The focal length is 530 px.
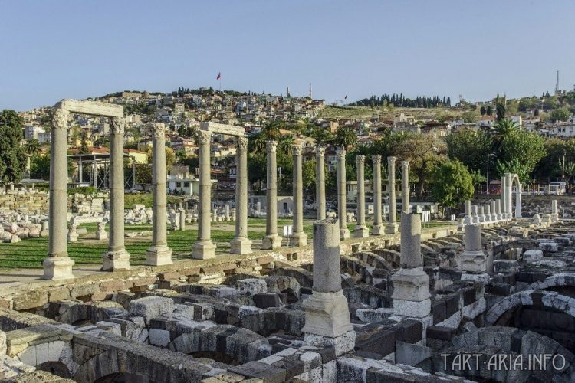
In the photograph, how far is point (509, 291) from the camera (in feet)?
49.9

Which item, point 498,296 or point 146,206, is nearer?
point 498,296

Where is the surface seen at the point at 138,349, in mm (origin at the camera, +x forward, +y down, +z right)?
(8781, 2644, -2490)

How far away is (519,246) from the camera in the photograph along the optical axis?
26.1m

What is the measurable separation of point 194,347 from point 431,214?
55641mm

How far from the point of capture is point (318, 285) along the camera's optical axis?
9375mm

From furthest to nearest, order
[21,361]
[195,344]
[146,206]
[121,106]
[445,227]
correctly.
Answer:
1. [146,206]
2. [445,227]
3. [121,106]
4. [195,344]
5. [21,361]

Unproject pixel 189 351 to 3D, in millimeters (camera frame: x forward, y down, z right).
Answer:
(10609, 3225, -1972)

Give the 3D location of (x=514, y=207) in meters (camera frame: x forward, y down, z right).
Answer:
(71.94, 2.25, 30.99)

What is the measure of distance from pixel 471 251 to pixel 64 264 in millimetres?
12454

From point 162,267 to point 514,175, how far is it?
5186cm

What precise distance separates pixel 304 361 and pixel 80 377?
432cm

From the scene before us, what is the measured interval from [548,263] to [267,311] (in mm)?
11561

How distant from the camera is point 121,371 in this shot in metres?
8.84

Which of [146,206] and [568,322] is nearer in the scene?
[568,322]

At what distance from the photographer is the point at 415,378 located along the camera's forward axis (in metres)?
7.65

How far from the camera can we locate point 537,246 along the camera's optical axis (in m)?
25.5

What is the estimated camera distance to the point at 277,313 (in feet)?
39.0

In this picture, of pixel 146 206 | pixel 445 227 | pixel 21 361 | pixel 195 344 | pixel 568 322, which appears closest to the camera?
pixel 21 361

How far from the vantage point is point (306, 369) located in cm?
818

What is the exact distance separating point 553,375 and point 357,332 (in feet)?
11.8

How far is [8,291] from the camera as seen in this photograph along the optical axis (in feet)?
45.4

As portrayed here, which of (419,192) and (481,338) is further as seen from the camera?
(419,192)
